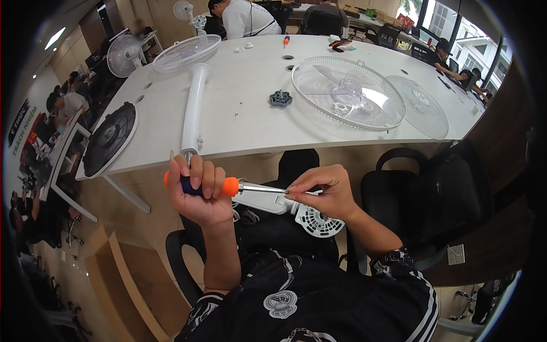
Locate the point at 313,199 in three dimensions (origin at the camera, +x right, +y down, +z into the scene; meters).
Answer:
(0.064, 0.041, 0.258)

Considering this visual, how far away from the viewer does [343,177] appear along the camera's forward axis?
0.796 ft

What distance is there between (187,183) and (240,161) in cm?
114.8

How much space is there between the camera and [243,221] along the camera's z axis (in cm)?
62.3

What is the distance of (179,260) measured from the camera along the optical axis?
0.418 meters

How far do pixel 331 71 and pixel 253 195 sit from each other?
63.1 centimetres

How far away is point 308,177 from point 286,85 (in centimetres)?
51.1

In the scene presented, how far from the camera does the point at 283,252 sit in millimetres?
380

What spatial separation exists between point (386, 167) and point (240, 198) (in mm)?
806

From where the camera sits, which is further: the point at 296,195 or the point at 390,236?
the point at 390,236

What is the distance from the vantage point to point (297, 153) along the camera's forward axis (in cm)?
118.7

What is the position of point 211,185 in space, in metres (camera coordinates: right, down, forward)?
(-0.076, 0.016, 0.214)

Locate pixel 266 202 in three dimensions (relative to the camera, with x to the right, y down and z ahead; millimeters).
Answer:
(-15, 86, 490)

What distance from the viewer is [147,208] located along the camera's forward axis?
1135 millimetres

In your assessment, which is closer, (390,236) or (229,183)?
(229,183)

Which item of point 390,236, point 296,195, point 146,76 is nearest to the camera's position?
point 296,195

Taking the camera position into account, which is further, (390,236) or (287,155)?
(287,155)

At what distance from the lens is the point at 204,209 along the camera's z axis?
0.713 ft

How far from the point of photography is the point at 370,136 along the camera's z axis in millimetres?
502

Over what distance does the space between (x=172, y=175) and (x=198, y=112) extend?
413mm

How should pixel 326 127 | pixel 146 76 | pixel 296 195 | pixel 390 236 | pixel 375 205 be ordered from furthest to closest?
pixel 146 76 > pixel 375 205 > pixel 326 127 > pixel 390 236 > pixel 296 195

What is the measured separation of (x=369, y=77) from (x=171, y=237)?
0.998 metres

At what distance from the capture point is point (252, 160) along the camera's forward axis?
1.371 meters
